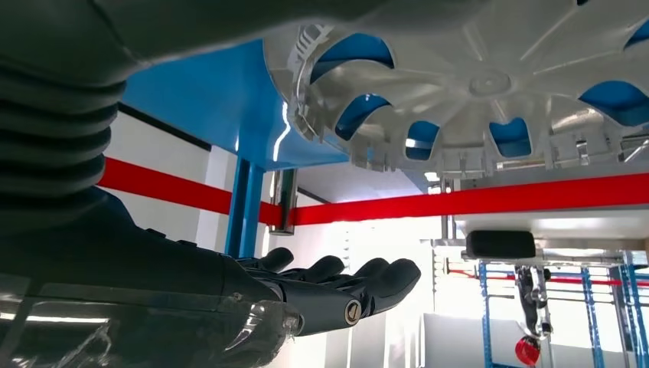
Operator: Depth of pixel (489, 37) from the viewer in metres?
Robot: 0.265
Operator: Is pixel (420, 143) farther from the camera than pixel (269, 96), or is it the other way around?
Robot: pixel (420, 143)
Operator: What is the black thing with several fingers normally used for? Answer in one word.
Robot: Grasping
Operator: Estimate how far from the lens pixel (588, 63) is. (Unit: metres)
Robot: 0.288
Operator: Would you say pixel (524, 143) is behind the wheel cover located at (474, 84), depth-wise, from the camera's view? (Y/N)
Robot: Y
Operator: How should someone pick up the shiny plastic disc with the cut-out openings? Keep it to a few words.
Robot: Gently, by its rim
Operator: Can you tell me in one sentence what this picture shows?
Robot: A black robotic hand reaches out beneath a silver-grey wheel cover in a bright room with blue frames and a red band running across the view.
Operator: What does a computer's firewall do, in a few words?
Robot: Blocks unwanted network traffic
